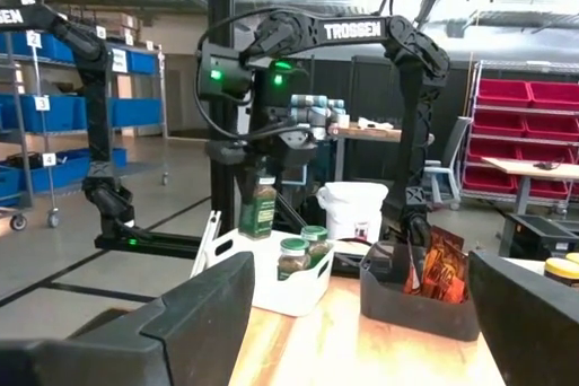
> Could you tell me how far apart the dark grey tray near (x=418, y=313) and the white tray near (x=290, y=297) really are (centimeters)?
Estimated: 19.2 centimeters.
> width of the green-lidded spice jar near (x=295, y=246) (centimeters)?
I'd put it at 4.5 centimeters.
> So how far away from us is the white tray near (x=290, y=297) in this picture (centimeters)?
Approximately 56.1 centimeters.
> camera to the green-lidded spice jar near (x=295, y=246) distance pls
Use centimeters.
Roughly 56.2 centimeters from the viewpoint.
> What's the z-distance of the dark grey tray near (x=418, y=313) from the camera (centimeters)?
The camera is 53.6 centimeters from the dark grey tray near (x=418, y=313).
